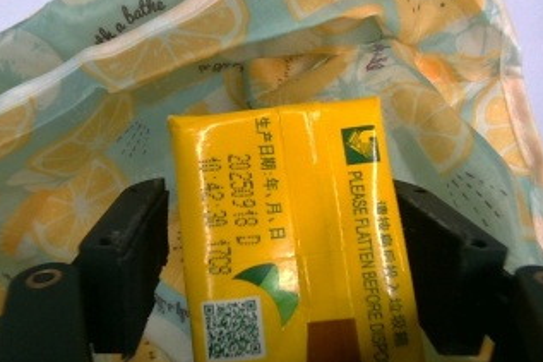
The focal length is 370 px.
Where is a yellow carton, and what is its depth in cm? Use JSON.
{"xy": [298, 277], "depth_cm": 6.2}
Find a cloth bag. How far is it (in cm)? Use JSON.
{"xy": [21, 131], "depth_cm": 10.5}
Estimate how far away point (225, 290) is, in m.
0.062
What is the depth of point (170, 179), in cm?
16.7
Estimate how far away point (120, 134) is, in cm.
16.5
